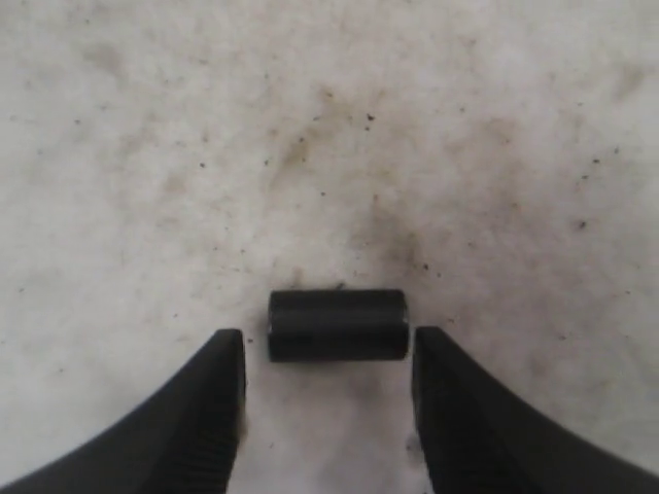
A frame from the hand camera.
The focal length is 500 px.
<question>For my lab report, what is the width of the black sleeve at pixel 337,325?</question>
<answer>Maybe 17 millimetres.</answer>
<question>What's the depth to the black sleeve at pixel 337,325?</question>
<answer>The camera is 122 millimetres from the black sleeve at pixel 337,325.</answer>
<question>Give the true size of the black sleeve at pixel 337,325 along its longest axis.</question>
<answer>Somewhere around 34 millimetres.</answer>
